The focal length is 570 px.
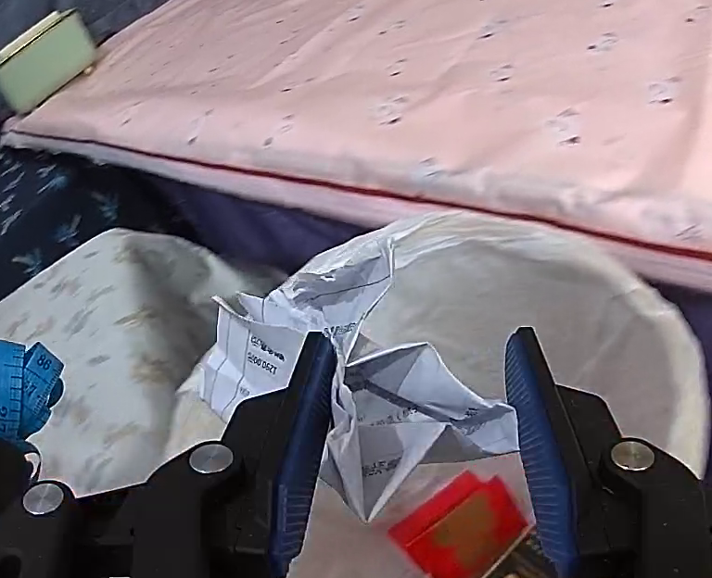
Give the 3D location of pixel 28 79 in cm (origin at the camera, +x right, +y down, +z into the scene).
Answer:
(-57.2, -33.1, 81.9)

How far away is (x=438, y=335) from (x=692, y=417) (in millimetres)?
200

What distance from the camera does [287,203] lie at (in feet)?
1.332

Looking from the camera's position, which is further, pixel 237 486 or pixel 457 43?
pixel 457 43

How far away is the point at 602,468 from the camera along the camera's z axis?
0.077 m

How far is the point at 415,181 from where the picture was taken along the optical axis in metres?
0.324

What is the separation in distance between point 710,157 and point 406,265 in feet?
0.585

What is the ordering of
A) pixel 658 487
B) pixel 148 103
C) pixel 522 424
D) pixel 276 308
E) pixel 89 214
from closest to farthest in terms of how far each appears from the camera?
pixel 658 487, pixel 522 424, pixel 276 308, pixel 148 103, pixel 89 214

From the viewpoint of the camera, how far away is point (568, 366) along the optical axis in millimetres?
335

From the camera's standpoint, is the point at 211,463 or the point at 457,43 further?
the point at 457,43

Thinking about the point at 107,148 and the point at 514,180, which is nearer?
the point at 514,180

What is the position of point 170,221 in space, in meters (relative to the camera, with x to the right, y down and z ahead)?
(-0.311, -0.104, 0.918)

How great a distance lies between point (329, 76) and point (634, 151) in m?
0.290

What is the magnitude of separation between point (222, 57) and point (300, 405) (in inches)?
25.07

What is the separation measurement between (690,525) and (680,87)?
12.32 inches

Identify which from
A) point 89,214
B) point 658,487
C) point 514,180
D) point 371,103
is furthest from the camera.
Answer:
point 89,214

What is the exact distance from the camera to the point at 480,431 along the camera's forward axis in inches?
5.91

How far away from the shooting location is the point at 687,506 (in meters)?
0.065

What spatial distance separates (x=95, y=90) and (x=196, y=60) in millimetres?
210

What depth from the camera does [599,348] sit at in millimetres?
293

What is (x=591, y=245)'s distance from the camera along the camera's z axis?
0.848 ft

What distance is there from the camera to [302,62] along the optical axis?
518 mm

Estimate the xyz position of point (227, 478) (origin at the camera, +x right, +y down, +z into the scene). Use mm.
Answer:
(-19, 28, 80)
